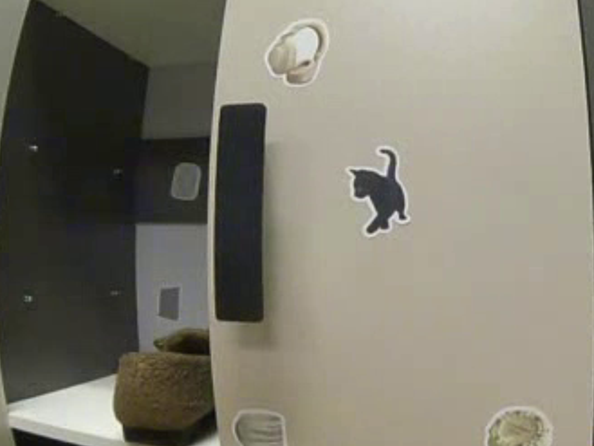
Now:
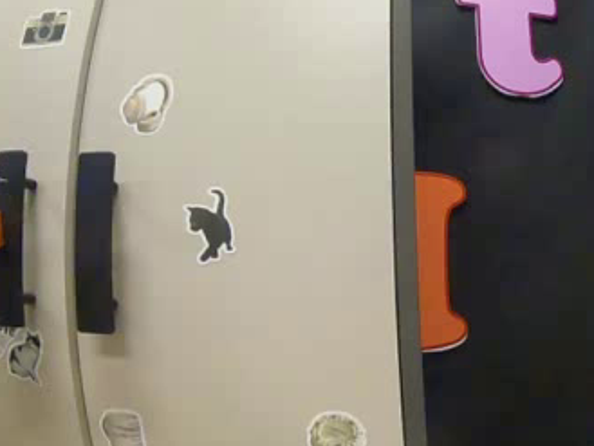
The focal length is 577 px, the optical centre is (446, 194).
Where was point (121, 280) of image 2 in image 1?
[273, 256]
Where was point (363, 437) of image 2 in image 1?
[549, 436]
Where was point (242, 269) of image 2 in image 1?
[416, 243]
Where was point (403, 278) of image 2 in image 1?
out of view
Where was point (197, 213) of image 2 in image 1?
[363, 177]
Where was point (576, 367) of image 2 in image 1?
out of view
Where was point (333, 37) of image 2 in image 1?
out of view
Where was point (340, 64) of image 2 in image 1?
[522, 11]
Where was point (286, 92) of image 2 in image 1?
[463, 41]
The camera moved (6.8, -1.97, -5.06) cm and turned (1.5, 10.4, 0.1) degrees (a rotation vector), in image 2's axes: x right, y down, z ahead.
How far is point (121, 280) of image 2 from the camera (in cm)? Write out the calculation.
Match in image 1: (273, 256)
Lens distortion: too large to triangulate
Depth: about 39.3 cm
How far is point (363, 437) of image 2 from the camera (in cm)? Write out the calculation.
Match in image 1: (549, 436)
Lens distortion: too large to triangulate
Depth: about 40.5 cm
